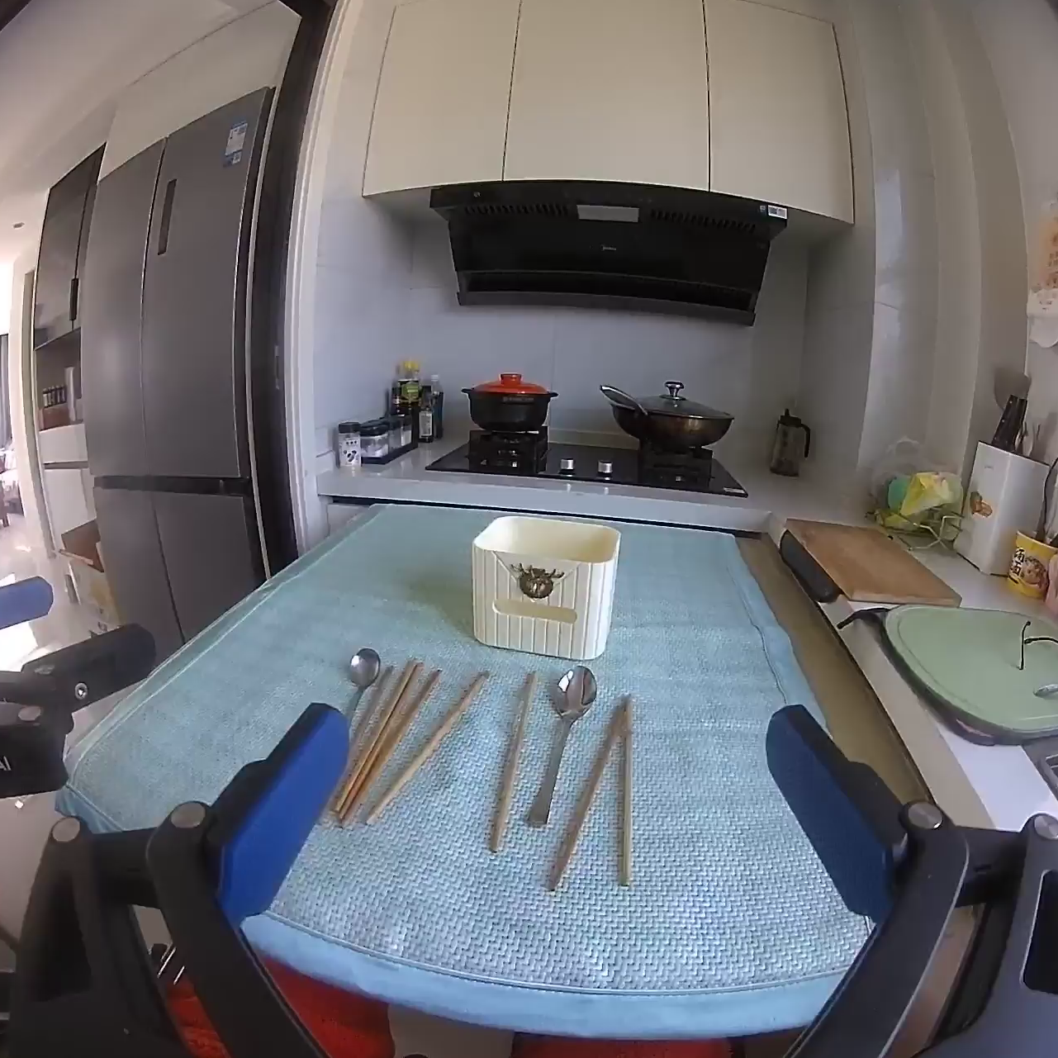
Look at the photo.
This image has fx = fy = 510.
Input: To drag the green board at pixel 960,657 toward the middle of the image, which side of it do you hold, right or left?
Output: Left
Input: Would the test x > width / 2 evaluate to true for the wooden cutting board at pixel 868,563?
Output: Yes
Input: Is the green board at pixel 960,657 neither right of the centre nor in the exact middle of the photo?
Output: No
